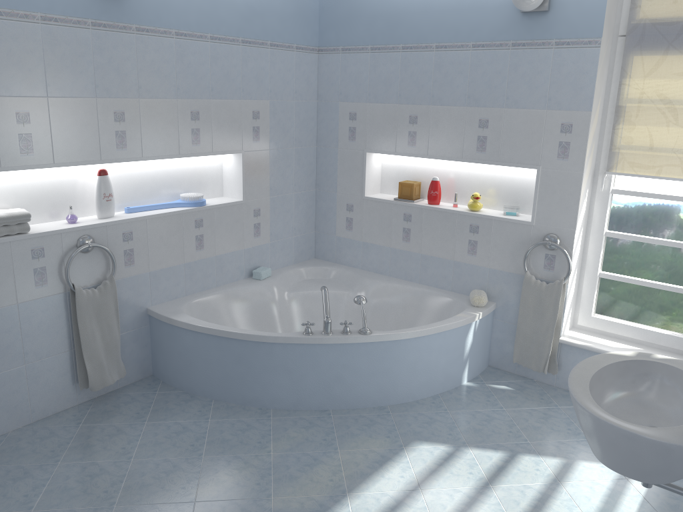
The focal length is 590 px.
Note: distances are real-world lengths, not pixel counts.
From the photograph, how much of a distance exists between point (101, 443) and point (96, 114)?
169cm

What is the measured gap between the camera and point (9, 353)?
296 cm

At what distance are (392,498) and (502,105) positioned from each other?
2.31 metres

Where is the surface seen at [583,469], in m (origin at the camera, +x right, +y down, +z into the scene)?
(1.17, 1.03, 2.86)

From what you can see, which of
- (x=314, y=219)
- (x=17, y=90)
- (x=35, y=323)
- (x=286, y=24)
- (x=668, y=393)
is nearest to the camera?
(x=668, y=393)

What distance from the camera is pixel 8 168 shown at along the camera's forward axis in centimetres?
279

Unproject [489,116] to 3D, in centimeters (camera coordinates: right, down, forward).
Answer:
(91, -85, 361)

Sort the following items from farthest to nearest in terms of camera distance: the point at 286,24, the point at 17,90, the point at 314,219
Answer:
the point at 314,219
the point at 286,24
the point at 17,90

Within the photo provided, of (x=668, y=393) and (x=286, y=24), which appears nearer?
(x=668, y=393)

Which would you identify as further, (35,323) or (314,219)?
(314,219)

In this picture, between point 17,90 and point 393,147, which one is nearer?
point 17,90

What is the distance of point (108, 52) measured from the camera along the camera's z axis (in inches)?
121

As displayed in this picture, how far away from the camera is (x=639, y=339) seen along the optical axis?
11.5 feet

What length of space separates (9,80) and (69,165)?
1.55 ft

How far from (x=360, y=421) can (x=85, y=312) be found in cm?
160

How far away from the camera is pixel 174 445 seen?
2960 millimetres

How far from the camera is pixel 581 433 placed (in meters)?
3.18

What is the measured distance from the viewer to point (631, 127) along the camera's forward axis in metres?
3.30

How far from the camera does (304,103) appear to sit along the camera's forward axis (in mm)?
4312

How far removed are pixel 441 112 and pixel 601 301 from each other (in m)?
1.54

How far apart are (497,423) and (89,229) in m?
2.45

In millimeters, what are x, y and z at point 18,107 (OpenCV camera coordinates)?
(-1519, -698, 2780)

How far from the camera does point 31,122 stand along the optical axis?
284 cm
